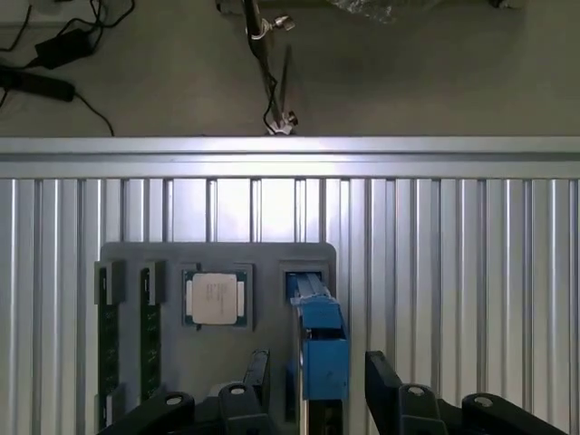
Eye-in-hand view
**Question:** What's the depth of the ribbed aluminium table at <454, 272> in this frame? In cm, please. Leave out the unit.
**Answer:** 31.0

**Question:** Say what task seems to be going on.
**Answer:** Handling computer parts on a board

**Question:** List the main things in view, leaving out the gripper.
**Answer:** Grey board, two green circuit sticks, square chip, blue part, black cables, metal stand

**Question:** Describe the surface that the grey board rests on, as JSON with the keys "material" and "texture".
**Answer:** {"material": "metal", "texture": "ribbed"}

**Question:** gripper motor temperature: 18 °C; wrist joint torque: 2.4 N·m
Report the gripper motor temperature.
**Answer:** 18 °C

